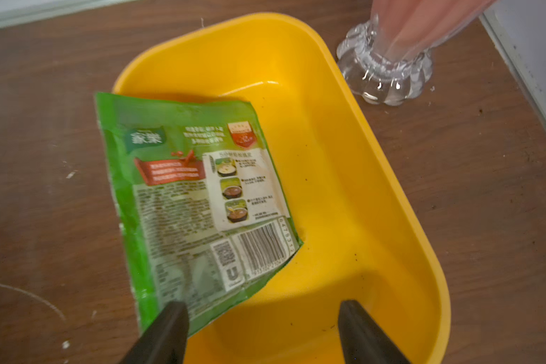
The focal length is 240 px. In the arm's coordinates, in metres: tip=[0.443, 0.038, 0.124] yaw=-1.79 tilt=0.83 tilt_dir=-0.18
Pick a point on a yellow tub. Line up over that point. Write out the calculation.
Yellow tub: at (363, 197)
Going straight down, the gripper lands at: (255, 292)
Error right in the image ≈ 0.084 m
Error up in the image ≈ 0.063 m
Image right, in the arm's axes = (cos(yaw), sin(yaw)) = (cos(-1.79), sin(-1.79)) = (-0.217, -0.976)
Image up, in the arm's axes = (-sin(yaw), cos(yaw)) = (0.976, -0.217)
Move = error right × image right + error up × image up = 0.084 × (-0.217, -0.976) + 0.063 × (0.976, -0.217) = (0.043, -0.096) m
Target = tip + move = (0.443, 0.038) + (0.043, -0.096) = (0.486, -0.058) m
Length of the move = √(0.043² + (-0.096)²) = 0.105 m
Lined up already (within 0.02 m)? 0.105 ≥ 0.02, so no
